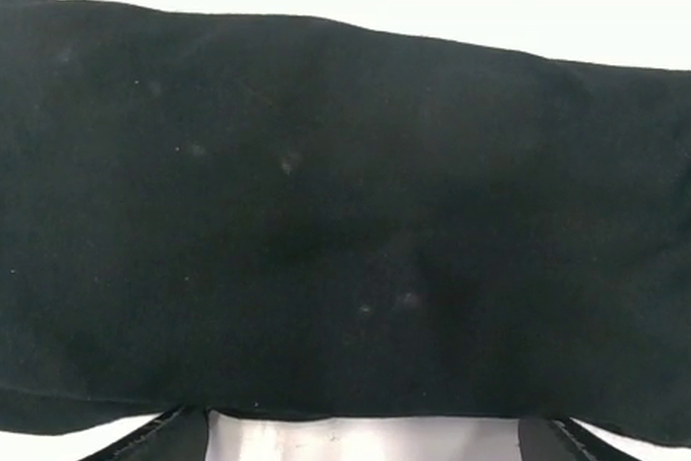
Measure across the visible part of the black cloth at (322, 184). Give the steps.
Real span: about 8.5 cm
Endpoints: (291, 418), (344, 25)
Span in the image = sqrt((344 - 291)^2 + (418 - 25)^2) = 397 px
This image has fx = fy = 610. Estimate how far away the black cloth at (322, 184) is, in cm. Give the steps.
Depth = focal length * real span / span in the image = 610 * 8.5 / 397 = 13.1 cm
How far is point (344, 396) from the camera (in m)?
0.13
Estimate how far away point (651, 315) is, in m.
0.13
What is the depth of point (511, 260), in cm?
12.9
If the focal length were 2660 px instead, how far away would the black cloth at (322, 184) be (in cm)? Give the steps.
Depth = focal length * real span / span in the image = 2660 * 8.5 / 397 = 57.0 cm
